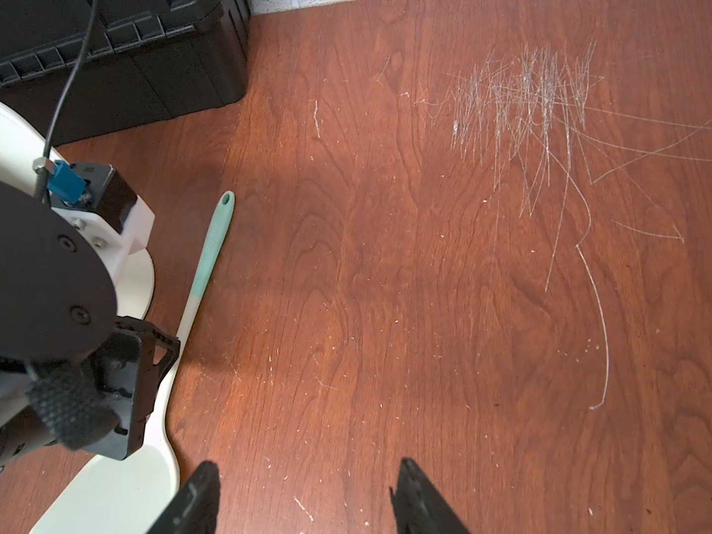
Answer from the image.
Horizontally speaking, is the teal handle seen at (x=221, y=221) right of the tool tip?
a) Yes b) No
b
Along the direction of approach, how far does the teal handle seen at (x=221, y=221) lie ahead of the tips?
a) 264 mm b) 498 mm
a
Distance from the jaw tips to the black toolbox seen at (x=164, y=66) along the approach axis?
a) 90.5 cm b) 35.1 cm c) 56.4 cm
b
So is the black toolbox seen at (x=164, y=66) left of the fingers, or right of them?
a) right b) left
b
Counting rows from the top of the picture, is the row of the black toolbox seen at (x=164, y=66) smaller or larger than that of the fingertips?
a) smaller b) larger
a
